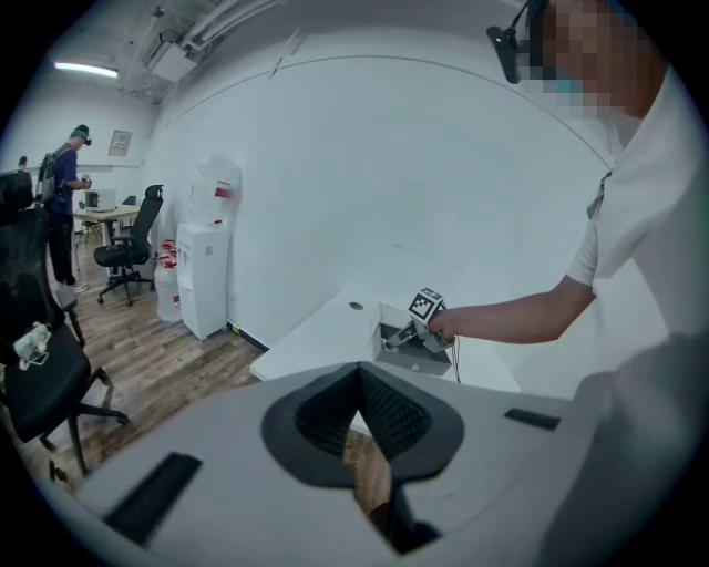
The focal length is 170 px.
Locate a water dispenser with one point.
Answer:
(206, 266)

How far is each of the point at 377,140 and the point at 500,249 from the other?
76.4cm

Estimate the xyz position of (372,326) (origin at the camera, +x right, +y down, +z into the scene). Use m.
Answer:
(0.059, 0.154, 0.583)

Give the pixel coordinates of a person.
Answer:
(65, 210)

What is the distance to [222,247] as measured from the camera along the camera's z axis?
97.6 cm

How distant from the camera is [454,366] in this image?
50.8 centimetres

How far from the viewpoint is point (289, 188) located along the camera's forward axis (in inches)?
32.45

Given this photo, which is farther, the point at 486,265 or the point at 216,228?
the point at 216,228

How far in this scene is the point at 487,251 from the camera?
0.63m

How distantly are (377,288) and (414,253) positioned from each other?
0.24 m

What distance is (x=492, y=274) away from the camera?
64.4cm

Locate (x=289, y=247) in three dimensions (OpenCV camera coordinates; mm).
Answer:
(-377, -201, 899)

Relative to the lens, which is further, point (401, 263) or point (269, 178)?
point (269, 178)

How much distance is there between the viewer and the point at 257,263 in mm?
992

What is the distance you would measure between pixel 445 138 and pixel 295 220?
2.807 feet

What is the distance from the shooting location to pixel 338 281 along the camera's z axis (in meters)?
0.86

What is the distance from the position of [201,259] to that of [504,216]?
5.589ft

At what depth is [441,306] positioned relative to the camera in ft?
1.32

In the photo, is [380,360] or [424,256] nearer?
[380,360]
